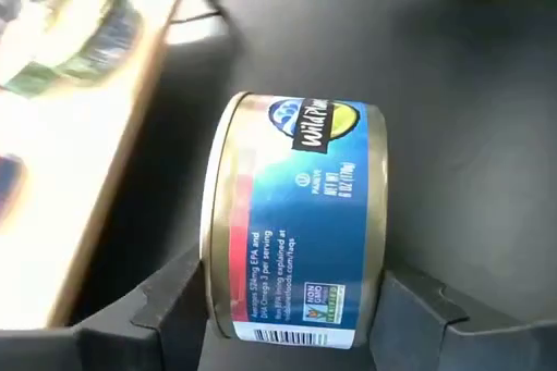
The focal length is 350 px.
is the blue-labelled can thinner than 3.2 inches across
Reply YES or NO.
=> YES.
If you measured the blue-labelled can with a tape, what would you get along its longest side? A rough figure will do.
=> Around 3 inches.
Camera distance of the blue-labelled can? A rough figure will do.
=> Around 3 inches.
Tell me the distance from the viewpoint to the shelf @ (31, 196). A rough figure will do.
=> Around 10 inches.
